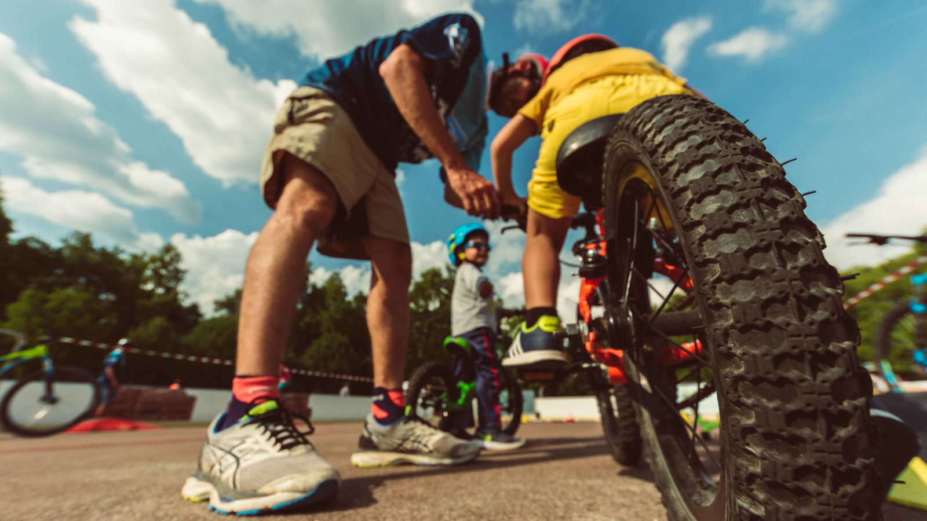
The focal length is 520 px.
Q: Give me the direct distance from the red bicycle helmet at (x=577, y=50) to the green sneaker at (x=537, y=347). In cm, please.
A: 70.3
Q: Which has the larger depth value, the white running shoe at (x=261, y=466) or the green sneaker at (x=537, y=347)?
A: green sneaker
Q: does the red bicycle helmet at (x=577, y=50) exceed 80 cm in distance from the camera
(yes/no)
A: Yes
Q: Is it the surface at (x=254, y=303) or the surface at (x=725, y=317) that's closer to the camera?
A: surface at (x=725, y=317)
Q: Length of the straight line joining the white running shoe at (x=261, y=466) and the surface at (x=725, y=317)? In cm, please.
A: 70.8
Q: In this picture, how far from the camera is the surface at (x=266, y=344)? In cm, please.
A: 92.7
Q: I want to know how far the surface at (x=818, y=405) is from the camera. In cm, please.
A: 46.9
